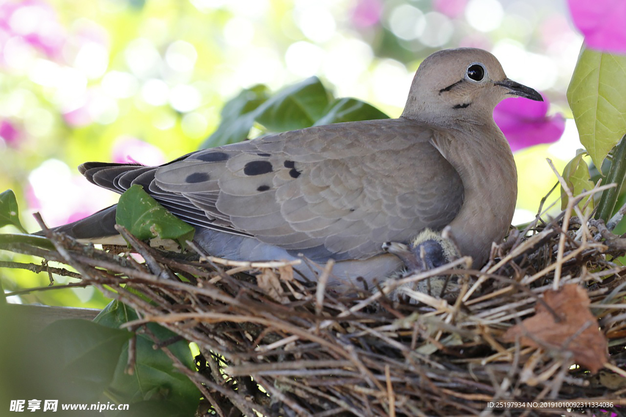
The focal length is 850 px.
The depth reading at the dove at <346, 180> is 30.5 cm.
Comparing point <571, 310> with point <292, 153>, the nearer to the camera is point <571, 310>.
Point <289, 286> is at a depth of 27.0 cm.
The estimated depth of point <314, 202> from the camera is 30.3 cm.
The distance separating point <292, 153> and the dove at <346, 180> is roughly 2.3 cm.
